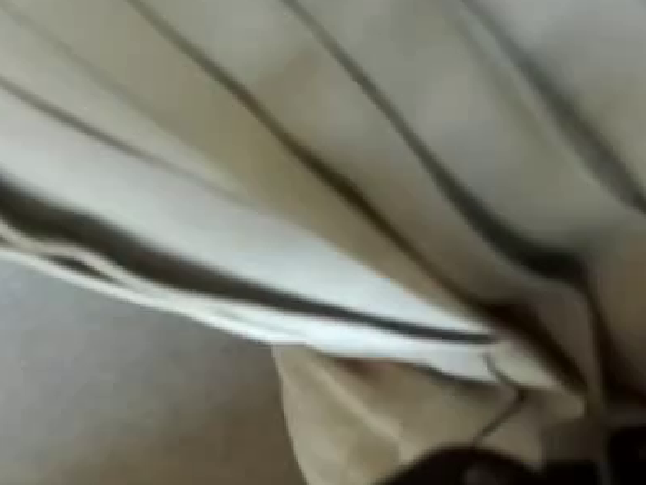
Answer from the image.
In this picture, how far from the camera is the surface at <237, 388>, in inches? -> roughly 15.7 in
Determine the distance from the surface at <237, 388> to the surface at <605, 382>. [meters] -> roughly 0.269 m
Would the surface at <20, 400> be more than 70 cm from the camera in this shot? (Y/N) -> N
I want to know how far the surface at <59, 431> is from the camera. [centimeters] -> roughly 41.5 cm
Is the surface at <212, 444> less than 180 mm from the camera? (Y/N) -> N
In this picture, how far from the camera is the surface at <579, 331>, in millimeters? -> roughly 136 mm
